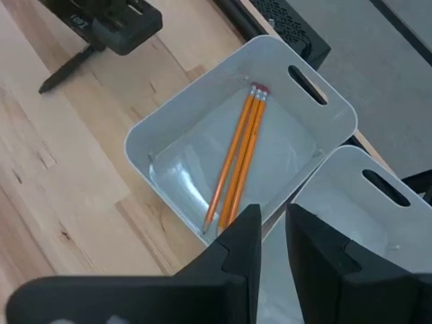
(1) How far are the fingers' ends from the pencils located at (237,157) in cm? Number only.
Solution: 22.8
